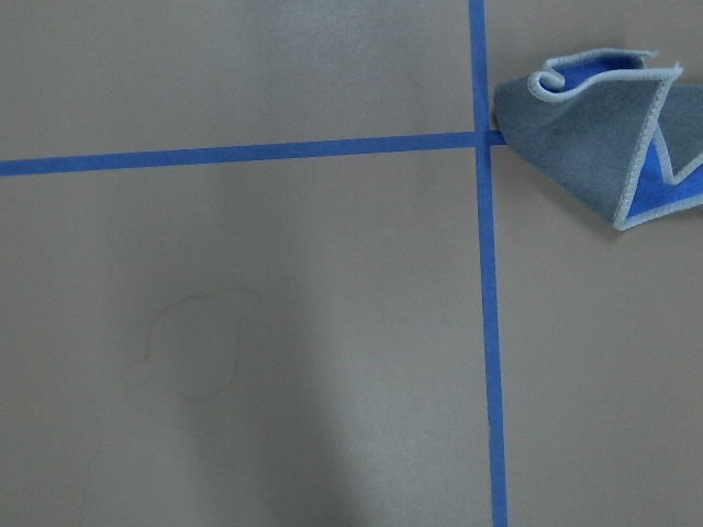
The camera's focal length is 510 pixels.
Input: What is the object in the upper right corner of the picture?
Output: A folded grey and blue cloth.
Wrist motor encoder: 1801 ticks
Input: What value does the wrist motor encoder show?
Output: 1801 ticks
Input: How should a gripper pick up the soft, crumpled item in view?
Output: Pinch a raised fold and lift gently.
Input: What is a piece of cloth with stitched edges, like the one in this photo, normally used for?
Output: It is normally used for wiping and cleaning surfaces.
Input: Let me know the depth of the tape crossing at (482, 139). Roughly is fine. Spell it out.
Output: Thirty-three centimetres
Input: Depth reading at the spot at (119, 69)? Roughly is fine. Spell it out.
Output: Thirty-three centimetres
